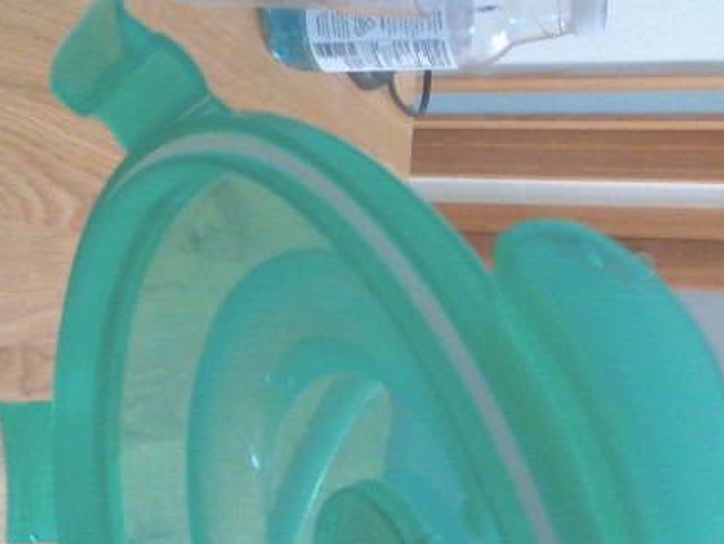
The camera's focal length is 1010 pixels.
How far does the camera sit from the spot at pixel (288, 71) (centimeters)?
The spot at pixel (288, 71) sits about 67.7 centimeters away.
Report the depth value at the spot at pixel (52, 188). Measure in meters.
It's roughly 0.448 meters from the lens.
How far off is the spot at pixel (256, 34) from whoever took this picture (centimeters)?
63.0 centimeters.
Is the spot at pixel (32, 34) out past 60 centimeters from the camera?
No.
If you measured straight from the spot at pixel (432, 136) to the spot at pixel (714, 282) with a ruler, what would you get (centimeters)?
roughly 53.1 centimeters
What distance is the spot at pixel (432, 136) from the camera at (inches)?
69.5 inches from the camera.
